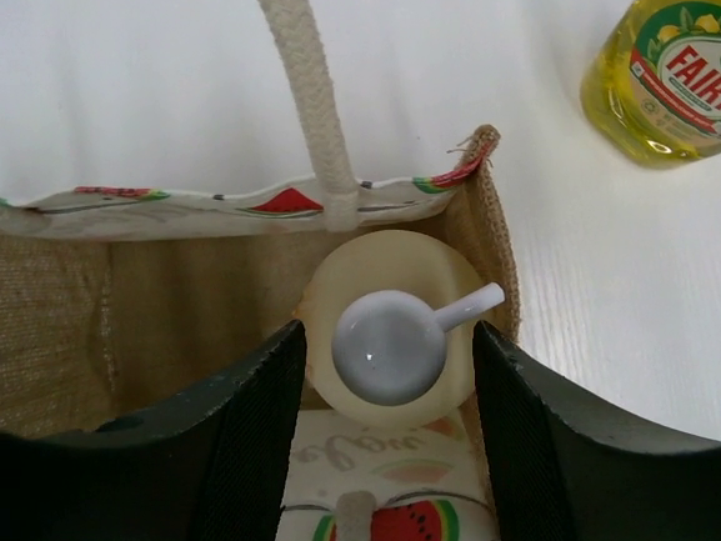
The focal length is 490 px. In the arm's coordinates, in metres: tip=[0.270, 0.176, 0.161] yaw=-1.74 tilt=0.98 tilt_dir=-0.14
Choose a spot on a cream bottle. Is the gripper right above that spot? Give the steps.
Cream bottle: at (375, 261)
Where the gripper would land: (387, 329)
Gap right in the picture: about -0.006 m
Gap up in the picture: about 0.024 m
Picture right, in the arm's axes = (cos(yaw), sin(yaw)) = (cos(-1.74), sin(-1.74)) = (-0.168, -0.986)
Picture up, in the arm's axes = (-sin(yaw), cos(yaw)) = (0.986, -0.168)
Move = gap right * picture right + gap up * picture up = -0.006 * (-0.168, -0.986) + 0.024 * (0.986, -0.168) = (0.025, 0.002) m
Goal = tip + move = (0.270, 0.176) + (0.025, 0.002) = (0.295, 0.178) m
Distance to move = sqrt(0.025^2 + 0.002^2) = 0.025 m
Lined up (within 0.02 m)? 0.025 >= 0.02, so no
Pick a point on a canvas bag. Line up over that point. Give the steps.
Canvas bag: at (175, 290)
Where the gripper would land: (387, 329)
Gap right in the picture: about -0.137 m
Gap up in the picture: about 0.018 m
Picture right, in the arm's axes = (cos(yaw), sin(yaw)) = (cos(-1.74), sin(-1.74)) = (-0.168, -0.986)
Picture up, in the arm's axes = (-sin(yaw), cos(yaw)) = (0.986, -0.168)
Move = gap right * picture right + gap up * picture up = -0.137 * (-0.168, -0.986) + 0.018 * (0.986, -0.168) = (0.041, 0.132) m
Goal = tip + move = (0.270, 0.176) + (0.041, 0.132) = (0.311, 0.308) m
Distance to move = sqrt(0.041^2 + 0.132^2) = 0.138 m
Lined up already (within 0.02 m)? 0.138 >= 0.02, so no
